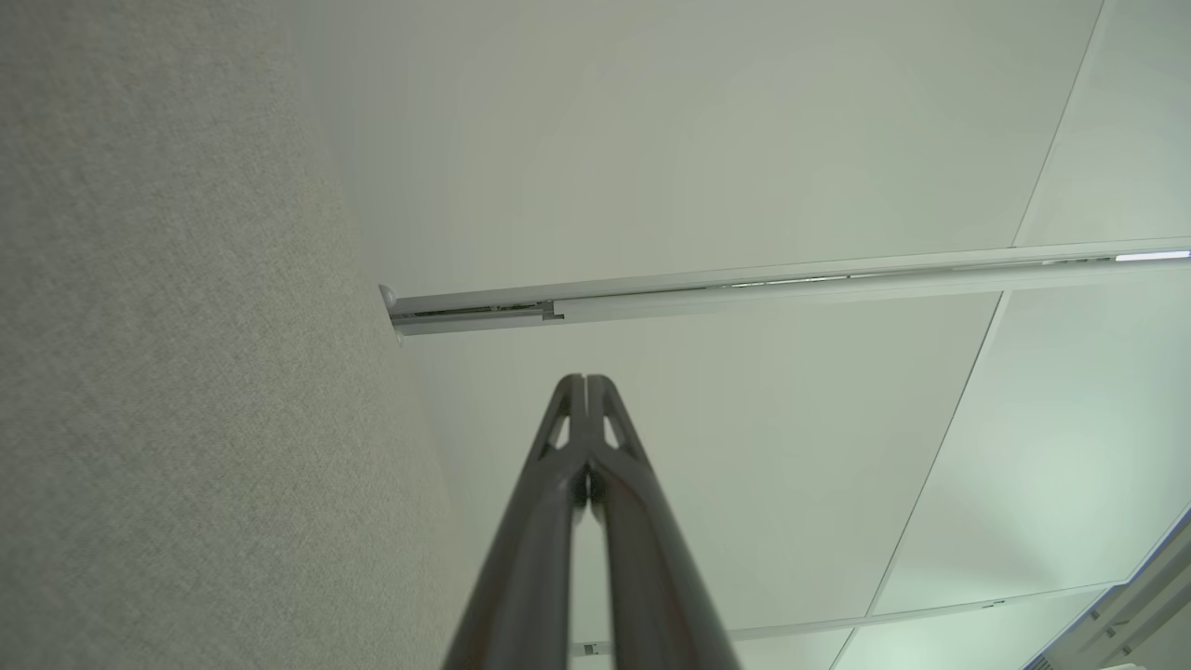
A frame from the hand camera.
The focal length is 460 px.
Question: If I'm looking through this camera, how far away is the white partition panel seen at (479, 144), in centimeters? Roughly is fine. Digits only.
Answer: 62

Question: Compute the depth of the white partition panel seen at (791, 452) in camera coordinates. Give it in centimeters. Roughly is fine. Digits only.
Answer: 92

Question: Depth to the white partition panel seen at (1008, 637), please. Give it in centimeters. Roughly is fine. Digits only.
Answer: 136

